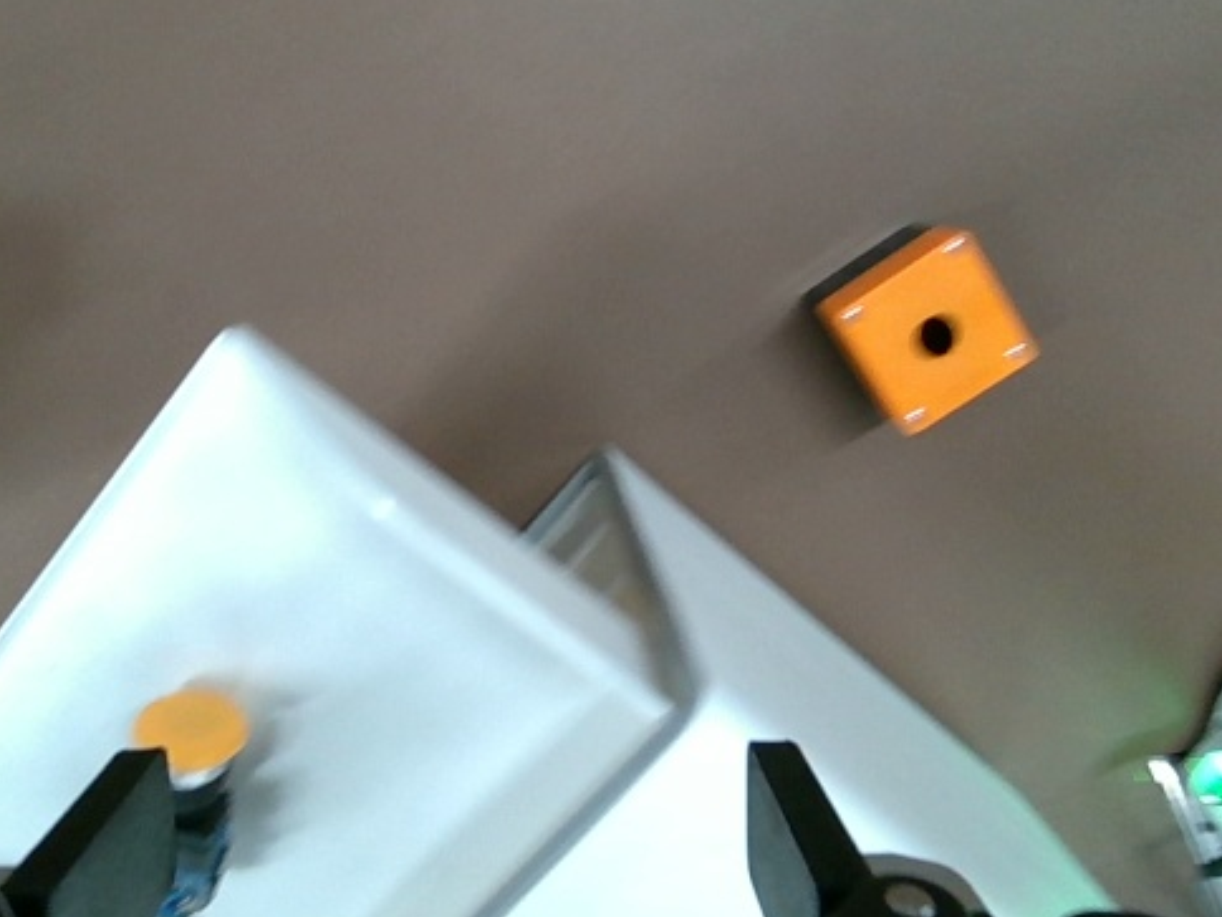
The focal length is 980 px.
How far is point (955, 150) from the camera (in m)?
0.516
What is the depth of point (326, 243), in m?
0.526
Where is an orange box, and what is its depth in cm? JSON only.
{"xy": [925, 322], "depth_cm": 48.2}
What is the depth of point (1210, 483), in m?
0.568
